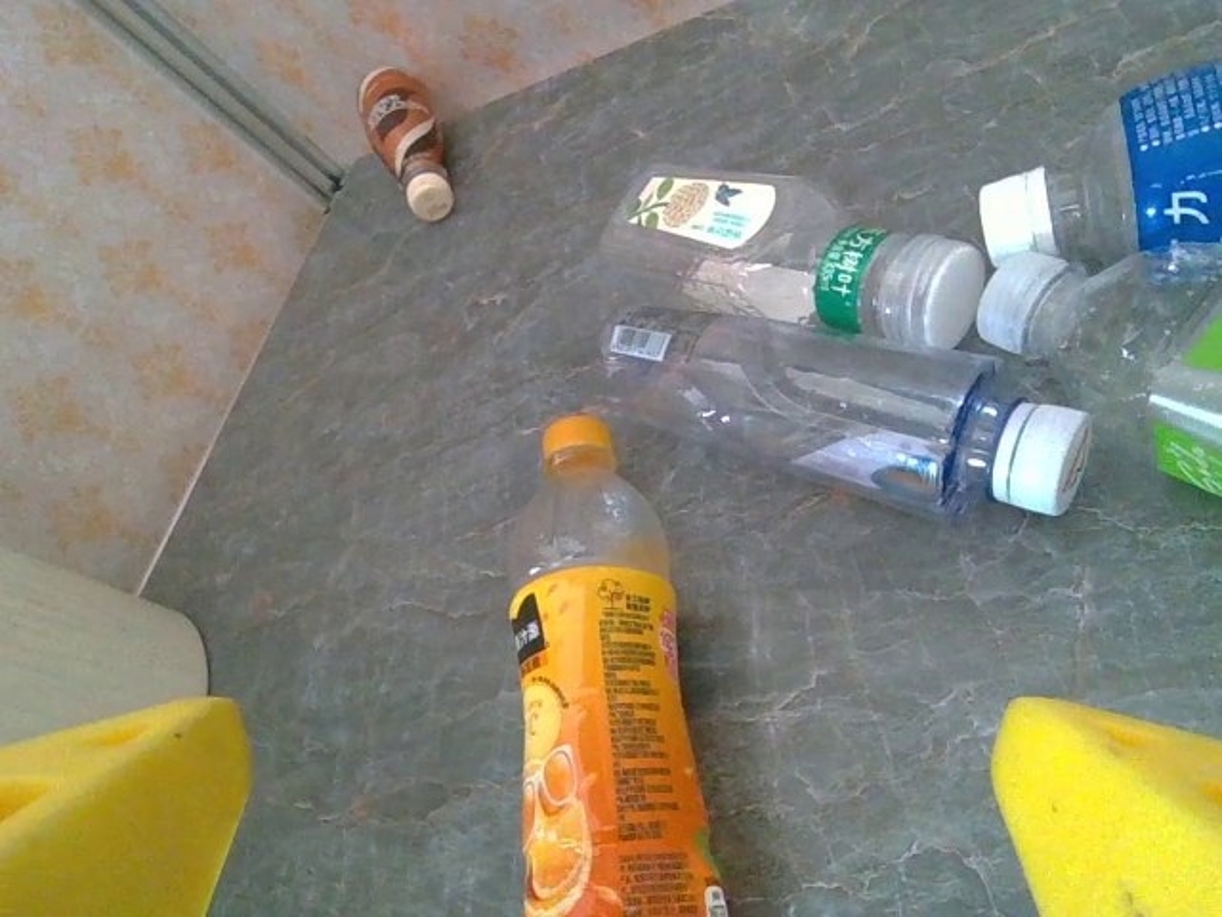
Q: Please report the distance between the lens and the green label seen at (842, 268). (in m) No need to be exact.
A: It's 0.27 meters away.
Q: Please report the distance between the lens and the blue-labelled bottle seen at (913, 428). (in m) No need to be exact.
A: It's 0.23 meters away.
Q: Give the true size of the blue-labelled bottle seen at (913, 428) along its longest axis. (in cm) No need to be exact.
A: It's 17 centimeters long.
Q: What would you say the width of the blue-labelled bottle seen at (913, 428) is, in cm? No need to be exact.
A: Something like 5 centimeters.
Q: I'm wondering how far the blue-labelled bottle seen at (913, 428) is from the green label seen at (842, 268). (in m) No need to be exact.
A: They're about 0.08 meters apart.
